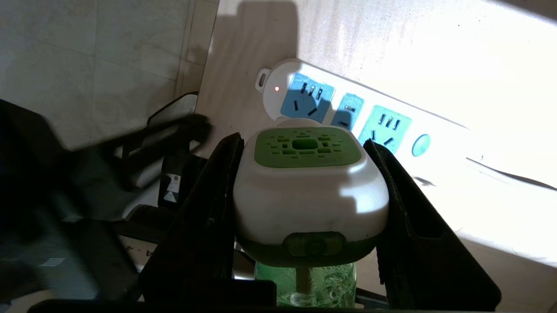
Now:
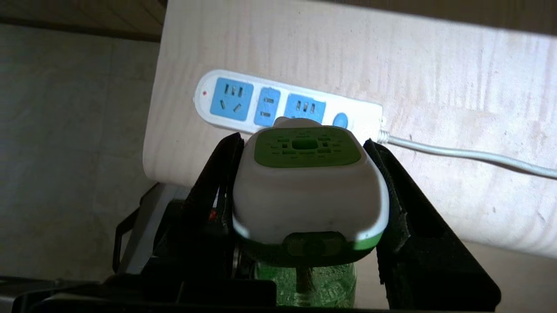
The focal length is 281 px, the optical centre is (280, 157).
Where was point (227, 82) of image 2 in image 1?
[305, 80]
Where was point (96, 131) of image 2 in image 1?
[89, 30]
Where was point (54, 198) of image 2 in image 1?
[50, 100]
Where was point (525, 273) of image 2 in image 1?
hidden
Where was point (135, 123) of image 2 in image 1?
[135, 27]
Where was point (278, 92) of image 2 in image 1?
[362, 101]
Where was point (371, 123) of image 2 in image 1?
[454, 148]
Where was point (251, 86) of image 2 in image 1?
[333, 89]
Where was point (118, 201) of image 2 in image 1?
[119, 112]
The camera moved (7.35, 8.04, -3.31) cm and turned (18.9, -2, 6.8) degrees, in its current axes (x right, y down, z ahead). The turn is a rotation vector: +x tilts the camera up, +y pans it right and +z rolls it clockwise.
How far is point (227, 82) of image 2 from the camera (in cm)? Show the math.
Same point in image 1: (305, 80)
Lens distortion: small
Corrected for the turn = (305, 80) rotated by (-18.9, 2, -6.8) degrees = (310, 171)
Shift in y = 171 - 82 = 89 px
Pixels from centre = 171 - 157 = 14 px
Depth = (focal length × move down - pixels from centre × move ahead) / shift = (281 × 8.04 - 14 × (-3.31)) / 89 = (2259.24 - (-46.34)) / 89 = 2305.58 / 89 = 25.9 cm
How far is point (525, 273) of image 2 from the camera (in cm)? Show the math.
Same point in image 1: hidden, so can't triangulate
Depth ≈ 94.6 cm
